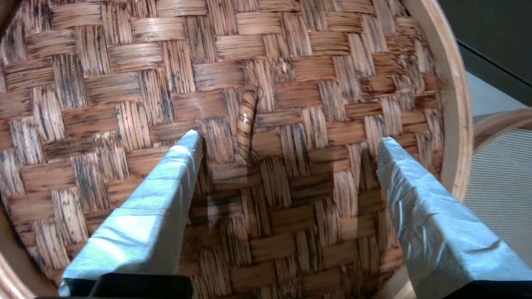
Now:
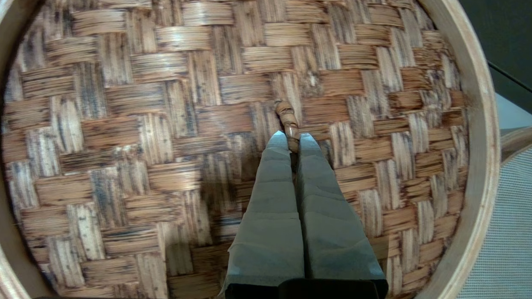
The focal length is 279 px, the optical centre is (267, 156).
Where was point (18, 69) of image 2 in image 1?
[0, 62]
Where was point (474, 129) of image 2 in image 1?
[448, 112]
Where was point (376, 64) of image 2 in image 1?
[348, 50]
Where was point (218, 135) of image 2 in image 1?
[193, 121]
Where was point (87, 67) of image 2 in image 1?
[66, 59]
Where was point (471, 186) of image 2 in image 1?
[446, 167]
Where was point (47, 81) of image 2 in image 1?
[28, 73]
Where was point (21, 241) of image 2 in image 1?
[9, 226]
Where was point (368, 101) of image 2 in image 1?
[340, 86]
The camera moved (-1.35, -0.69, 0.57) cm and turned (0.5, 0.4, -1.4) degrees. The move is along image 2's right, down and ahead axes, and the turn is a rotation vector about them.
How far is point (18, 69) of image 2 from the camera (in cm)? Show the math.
Same point in image 1: (0, 62)
Lens distortion: small
Corrected for the turn = (0, 62) rotated by (-0.5, -0.4, 1.4) degrees = (-1, 58)
Disparity in x = -1 - 18 = -19 px
Pixels from centre = -1 - 267 = -268 px
Depth = (focal length * move right - pixels from centre * move ahead) / disparity = (279 * (-1.35) - (-268) * 0.57) / (-19) = (-376.65 - (-152.76)) / (-19) = -223.89 / (-19) = 11.8 cm
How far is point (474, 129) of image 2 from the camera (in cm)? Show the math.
Same point in image 1: (448, 112)
Lens distortion: small
Corrected for the turn = (448, 112) rotated by (-0.5, -0.4, 1.4) degrees = (446, 119)
Disparity in x = 446 - 474 = -28 px
Pixels from centre = 446 - 267 = 179 px
Depth = (focal length * move right - pixels from centre * move ahead) / disparity = (279 * (-1.35) - 179 * 0.57) / (-28) = (-376.65 - 102.03) / (-28) = -478.68 / (-28) = 17.1 cm
